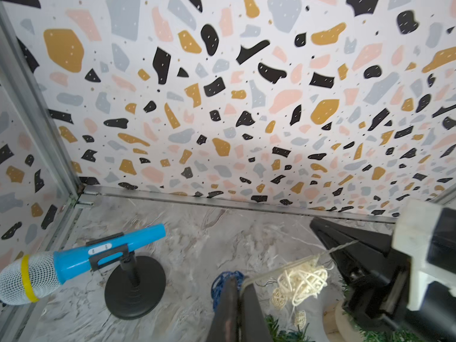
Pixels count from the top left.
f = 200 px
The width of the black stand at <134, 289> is 11.2 cm.
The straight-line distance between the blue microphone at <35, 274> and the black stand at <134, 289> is 21.4 cm.
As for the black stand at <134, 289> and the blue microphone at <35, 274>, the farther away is the black stand.
